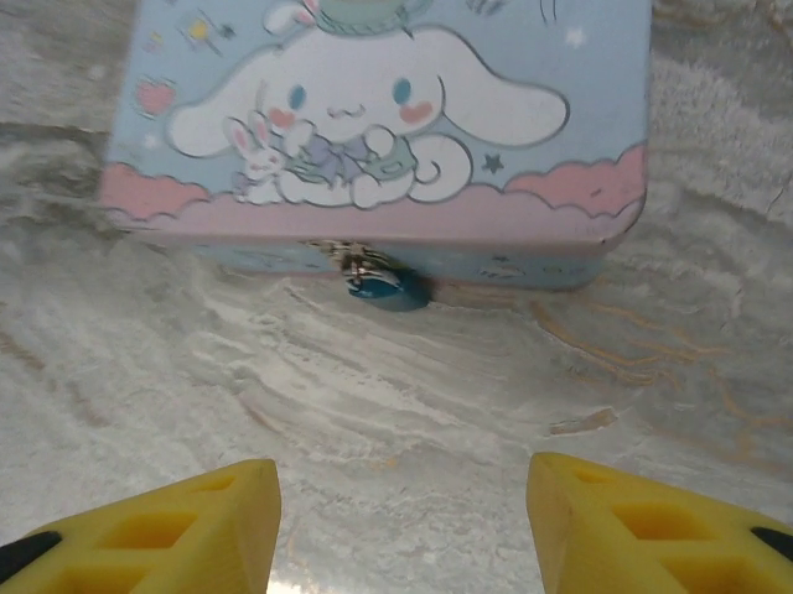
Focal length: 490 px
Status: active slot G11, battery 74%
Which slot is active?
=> The active slot is G11.
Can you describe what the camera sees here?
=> A pastel blue and pink box decorated with a white, long-eared cartoon character sits on a grey marble-patterned surface. A small shiny dark blue object is at the middle of the box's front edge. Two yellow gripper fingers reach in from the bottom corners.
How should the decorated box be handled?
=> Gently, without scratching the printed lid.
The tin at [372, 113]: lateral and vertical shift needed to align the TCP?
=> Translate 0.9 cm left and 5.9 cm up.
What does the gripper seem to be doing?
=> It seems to be approaching the front of the closed box, perhaps to open it.
